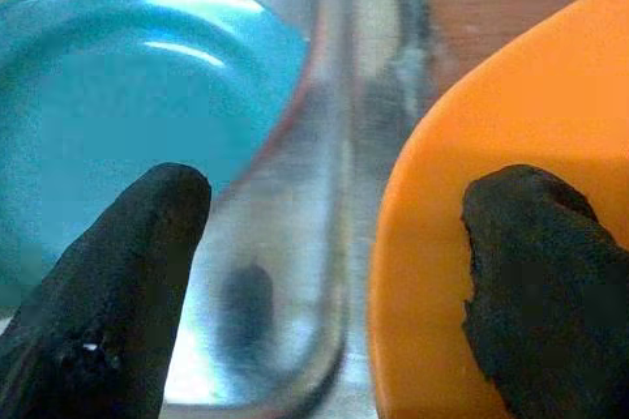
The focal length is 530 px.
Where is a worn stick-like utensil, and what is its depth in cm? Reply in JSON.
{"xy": [73, 373], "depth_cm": 5.9}
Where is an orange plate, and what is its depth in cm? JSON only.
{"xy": [595, 98], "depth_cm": 11.6}
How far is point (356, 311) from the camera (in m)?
0.110
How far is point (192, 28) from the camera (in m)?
0.299
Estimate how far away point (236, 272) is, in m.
0.119
